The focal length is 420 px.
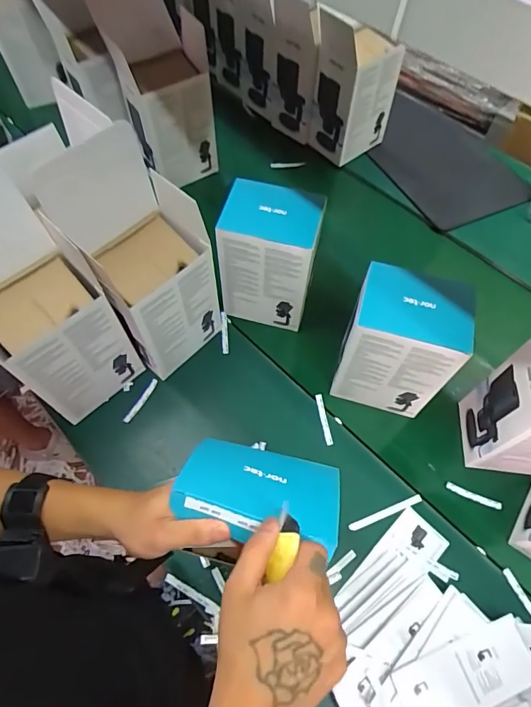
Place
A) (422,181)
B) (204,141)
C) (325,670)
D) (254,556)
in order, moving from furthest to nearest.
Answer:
(422,181), (204,141), (254,556), (325,670)

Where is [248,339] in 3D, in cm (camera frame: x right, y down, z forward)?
(-3.3, -2.8, 80.2)

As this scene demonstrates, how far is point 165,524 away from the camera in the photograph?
0.353 metres

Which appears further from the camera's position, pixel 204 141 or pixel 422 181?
pixel 422 181

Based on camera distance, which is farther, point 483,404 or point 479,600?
point 483,404

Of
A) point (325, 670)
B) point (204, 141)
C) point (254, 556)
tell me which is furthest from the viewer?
point (204, 141)

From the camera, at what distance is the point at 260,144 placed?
111.1cm

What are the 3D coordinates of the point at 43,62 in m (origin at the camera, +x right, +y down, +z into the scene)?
(-0.513, -0.673, 0.978)

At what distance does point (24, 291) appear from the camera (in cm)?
55.7

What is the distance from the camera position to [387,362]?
1.987ft

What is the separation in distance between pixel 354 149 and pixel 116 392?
0.801 metres

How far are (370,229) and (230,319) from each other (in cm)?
46.6

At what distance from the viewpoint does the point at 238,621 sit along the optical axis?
291 mm

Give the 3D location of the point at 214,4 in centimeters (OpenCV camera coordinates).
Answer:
(-12.1, -83.4, 100.9)

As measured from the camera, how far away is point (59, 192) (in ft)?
1.774

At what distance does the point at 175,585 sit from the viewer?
60.1cm

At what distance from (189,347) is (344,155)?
25.15 inches

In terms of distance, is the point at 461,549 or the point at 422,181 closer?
the point at 461,549

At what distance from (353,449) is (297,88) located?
0.832m

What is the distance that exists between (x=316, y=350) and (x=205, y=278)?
0.879ft

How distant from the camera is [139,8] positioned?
80.9cm

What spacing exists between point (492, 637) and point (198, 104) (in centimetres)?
102.2

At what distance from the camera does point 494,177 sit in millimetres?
1076
